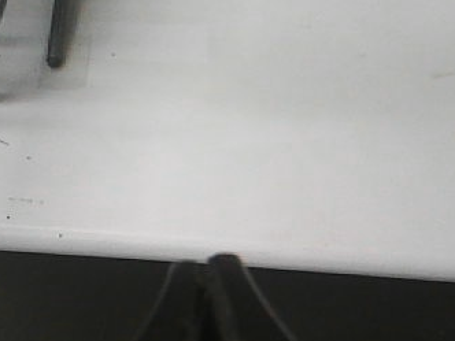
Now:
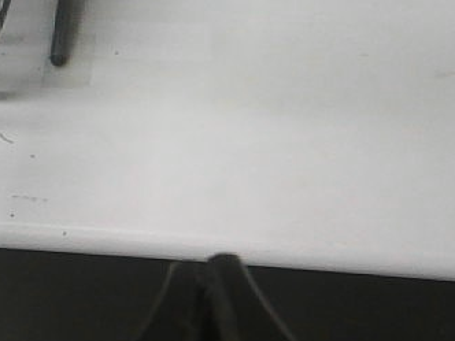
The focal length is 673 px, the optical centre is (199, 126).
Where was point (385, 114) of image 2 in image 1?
[382, 115]
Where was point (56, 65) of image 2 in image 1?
[53, 66]
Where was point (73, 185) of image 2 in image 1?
[69, 187]
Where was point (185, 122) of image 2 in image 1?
[182, 123]
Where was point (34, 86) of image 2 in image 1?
[30, 88]
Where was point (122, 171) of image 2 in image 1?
[119, 173]
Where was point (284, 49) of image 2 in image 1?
[281, 50]
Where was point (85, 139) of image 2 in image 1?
[81, 140]
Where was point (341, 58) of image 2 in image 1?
[338, 58]
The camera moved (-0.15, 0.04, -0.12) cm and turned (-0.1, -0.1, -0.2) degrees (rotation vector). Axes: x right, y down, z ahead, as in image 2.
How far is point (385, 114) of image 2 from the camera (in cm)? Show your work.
In image 1: (382, 115)
Lens distortion: small
With the camera's turn undone = (382, 115) rotated by (0.1, 0.1, 0.2) degrees = (383, 114)
Parallax in x = 383 − 385 = -2 px, too small to triangulate
Depth ≈ 41.0 cm
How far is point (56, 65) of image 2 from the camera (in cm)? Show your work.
In image 1: (53, 66)
Lens distortion: small
With the camera's turn undone = (53, 66) rotated by (0.1, 0.1, 0.2) degrees = (54, 64)
Parallax in x = 54 − 56 = -2 px, too small to triangulate
Depth ≈ 42.7 cm
